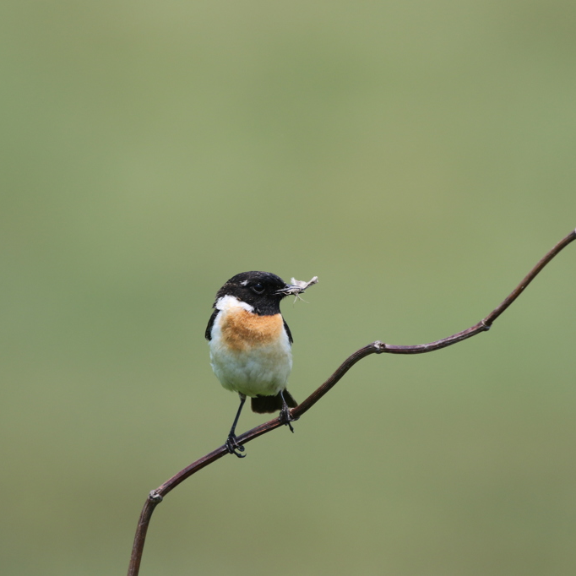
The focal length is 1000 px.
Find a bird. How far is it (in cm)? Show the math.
Position in the image: (252, 346)
Opposite edges: (244, 457), (249, 272)
Apparent span = √((249 - 244)² + (457 - 272)²) = 185 px
Real span ≈ 11.5 cm
Distance = focal length × real span / apparent span = 1000 × 11.5 / 185 = 62.2 cm
